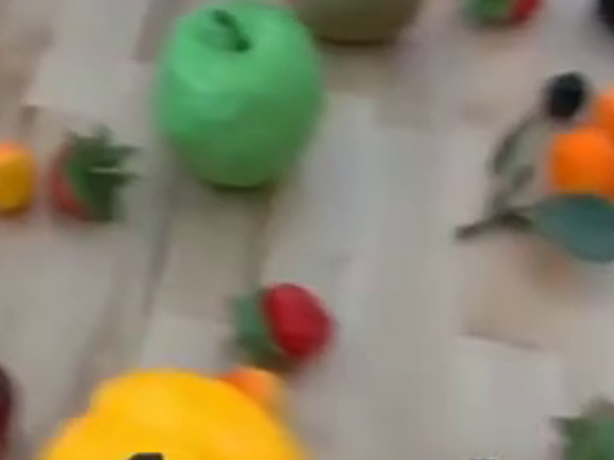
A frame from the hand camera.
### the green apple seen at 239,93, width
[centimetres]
Approximately 7.0 cm.

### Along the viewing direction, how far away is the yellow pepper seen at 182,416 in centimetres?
Approximately 24.6 cm.

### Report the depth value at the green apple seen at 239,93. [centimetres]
Approximately 32.4 cm.

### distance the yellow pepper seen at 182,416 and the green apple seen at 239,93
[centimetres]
Approximately 14.7 cm.

